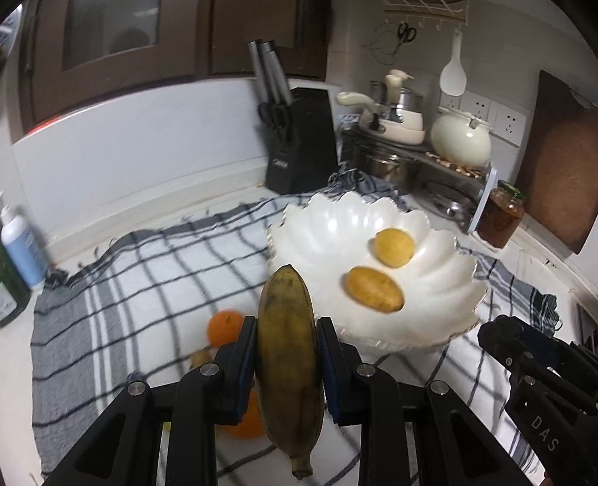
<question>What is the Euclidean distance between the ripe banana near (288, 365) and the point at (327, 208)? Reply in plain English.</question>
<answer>The distance from the ripe banana near (288, 365) to the point at (327, 208) is 318 millimeters.</answer>
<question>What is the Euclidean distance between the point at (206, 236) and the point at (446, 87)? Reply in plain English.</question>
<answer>The distance from the point at (206, 236) to the point at (446, 87) is 633 millimeters.</answer>
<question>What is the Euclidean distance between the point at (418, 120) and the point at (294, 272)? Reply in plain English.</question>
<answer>The distance from the point at (418, 120) to the point at (294, 272) is 589 millimeters.</answer>
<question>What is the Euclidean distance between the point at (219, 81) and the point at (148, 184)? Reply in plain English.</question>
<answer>The distance from the point at (219, 81) to the point at (148, 184) is 246 millimeters.</answer>
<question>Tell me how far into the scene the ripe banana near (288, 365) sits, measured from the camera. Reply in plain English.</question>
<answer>The z-distance from the camera to the ripe banana near (288, 365) is 90 millimeters.</answer>
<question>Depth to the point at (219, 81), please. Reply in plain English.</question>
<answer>The point at (219, 81) appears at a camera distance of 394 millimeters.</answer>
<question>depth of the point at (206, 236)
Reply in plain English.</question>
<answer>Looking through the camera, the point at (206, 236) is about 391 millimeters away.</answer>
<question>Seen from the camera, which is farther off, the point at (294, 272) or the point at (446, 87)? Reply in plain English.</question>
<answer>Between the point at (294, 272) and the point at (446, 87), the one lying at greater depth is the point at (446, 87).</answer>
